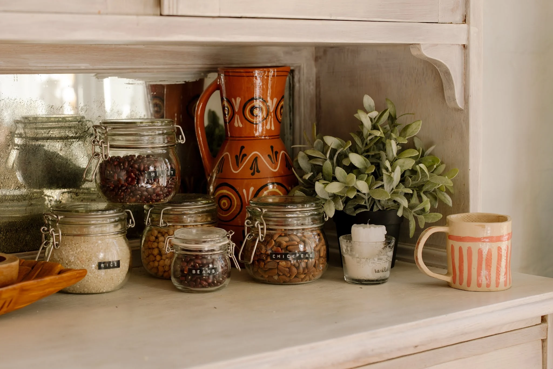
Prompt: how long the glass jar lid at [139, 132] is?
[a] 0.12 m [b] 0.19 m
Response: a

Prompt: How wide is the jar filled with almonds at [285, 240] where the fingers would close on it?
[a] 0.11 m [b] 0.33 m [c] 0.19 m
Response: a

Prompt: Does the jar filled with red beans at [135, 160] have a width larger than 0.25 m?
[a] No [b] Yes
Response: a

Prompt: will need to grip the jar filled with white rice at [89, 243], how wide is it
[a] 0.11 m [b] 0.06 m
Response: a

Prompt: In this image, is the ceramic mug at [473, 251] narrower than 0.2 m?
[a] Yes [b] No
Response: a

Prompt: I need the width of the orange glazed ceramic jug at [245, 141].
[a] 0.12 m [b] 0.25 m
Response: a

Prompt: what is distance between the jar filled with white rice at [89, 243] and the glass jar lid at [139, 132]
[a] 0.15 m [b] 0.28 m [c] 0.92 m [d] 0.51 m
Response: a

